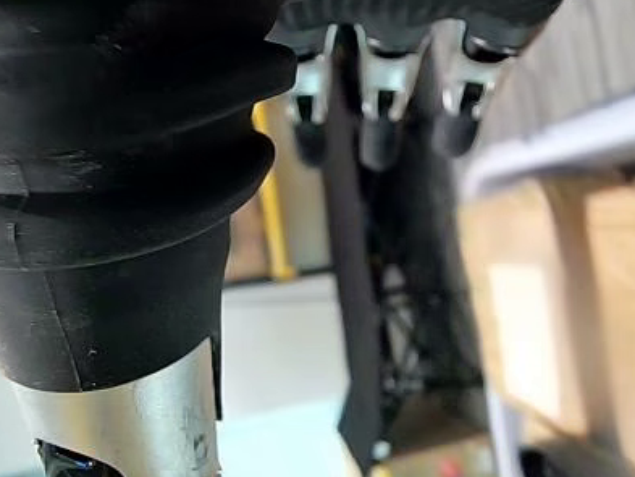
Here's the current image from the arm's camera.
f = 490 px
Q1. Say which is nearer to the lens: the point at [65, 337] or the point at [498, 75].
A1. point at [65, 337]

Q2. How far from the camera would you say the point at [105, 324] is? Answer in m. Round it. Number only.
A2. 0.07

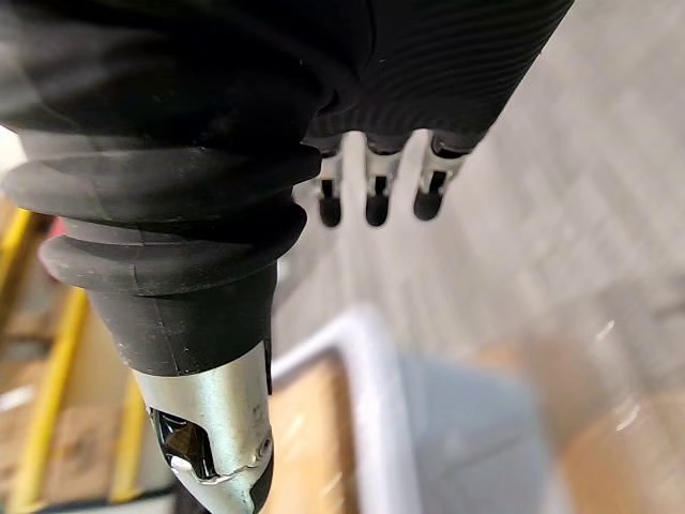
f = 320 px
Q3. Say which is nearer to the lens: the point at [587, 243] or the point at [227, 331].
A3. point at [227, 331]

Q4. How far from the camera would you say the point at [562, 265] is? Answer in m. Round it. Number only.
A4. 0.59

